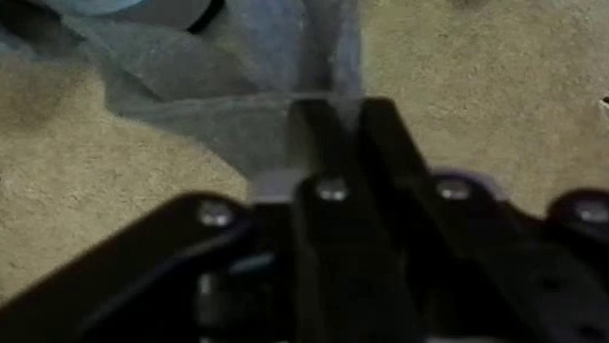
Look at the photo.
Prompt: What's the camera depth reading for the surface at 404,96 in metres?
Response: Roughly 1.26m.

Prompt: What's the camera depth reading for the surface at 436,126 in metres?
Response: Roughly 1.30m.

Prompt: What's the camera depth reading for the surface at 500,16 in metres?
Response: Roughly 1.27m.

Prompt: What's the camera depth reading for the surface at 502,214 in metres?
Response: Roughly 0.13m.

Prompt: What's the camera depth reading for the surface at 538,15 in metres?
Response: Roughly 1.29m.

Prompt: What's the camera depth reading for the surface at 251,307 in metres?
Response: Roughly 0.13m.

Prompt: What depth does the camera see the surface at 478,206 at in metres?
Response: I'd estimate 0.13m.

